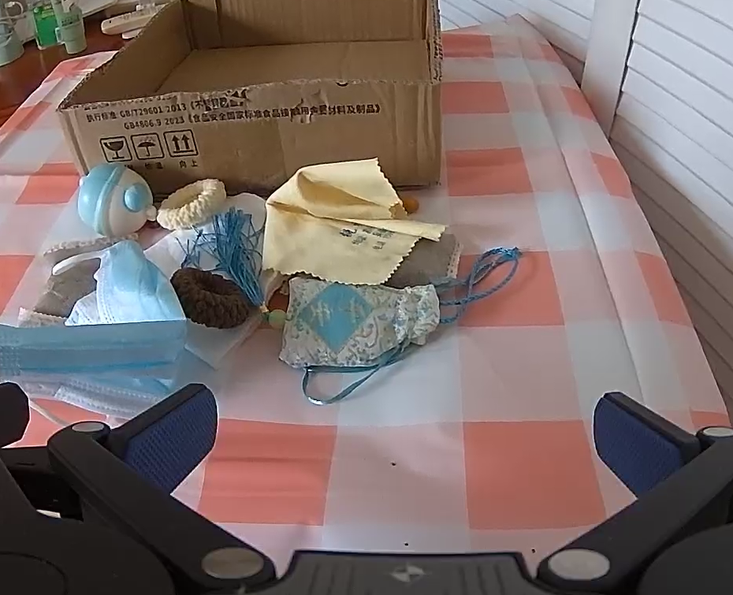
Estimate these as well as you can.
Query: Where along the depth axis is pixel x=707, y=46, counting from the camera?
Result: Approx. 0.343 metres.
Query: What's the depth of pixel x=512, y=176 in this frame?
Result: Approx. 0.372 metres.
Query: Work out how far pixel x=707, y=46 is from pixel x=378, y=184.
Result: Approx. 0.272 metres.
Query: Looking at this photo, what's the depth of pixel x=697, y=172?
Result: Approx. 0.397 metres.
